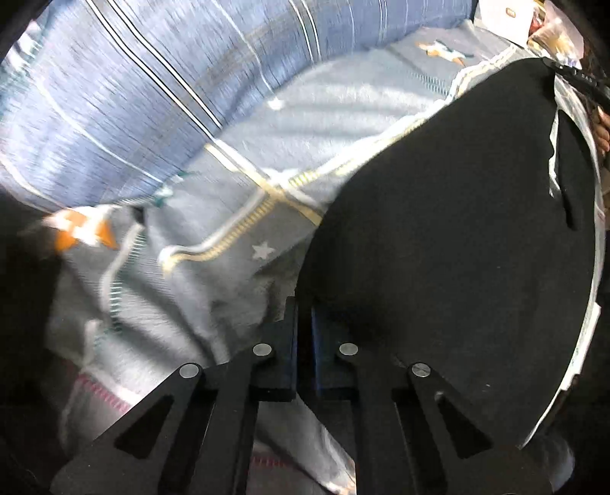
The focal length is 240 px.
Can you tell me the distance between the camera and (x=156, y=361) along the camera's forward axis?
0.387 ft

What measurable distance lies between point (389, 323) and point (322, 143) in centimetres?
15.7

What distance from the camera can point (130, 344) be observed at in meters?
0.117

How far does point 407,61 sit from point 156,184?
36.0 cm

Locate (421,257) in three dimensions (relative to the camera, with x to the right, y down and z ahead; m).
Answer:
(0.059, 0.004, 0.106)

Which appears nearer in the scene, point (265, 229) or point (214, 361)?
point (214, 361)

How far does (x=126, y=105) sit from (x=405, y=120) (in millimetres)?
264

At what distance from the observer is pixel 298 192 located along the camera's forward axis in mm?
180

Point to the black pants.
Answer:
(458,236)

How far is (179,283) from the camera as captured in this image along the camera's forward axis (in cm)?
16.1

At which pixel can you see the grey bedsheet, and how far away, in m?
(236, 267), 0.175 m

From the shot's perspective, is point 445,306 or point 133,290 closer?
point 445,306

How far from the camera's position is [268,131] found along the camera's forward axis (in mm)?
214

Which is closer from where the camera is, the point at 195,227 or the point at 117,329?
the point at 117,329

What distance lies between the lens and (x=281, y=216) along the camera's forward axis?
0.178 metres

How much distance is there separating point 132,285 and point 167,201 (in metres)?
0.106

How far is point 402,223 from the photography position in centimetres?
11.7

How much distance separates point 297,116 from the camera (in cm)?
21.1

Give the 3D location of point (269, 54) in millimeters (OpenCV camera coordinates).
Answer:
(-37, -226, 201)
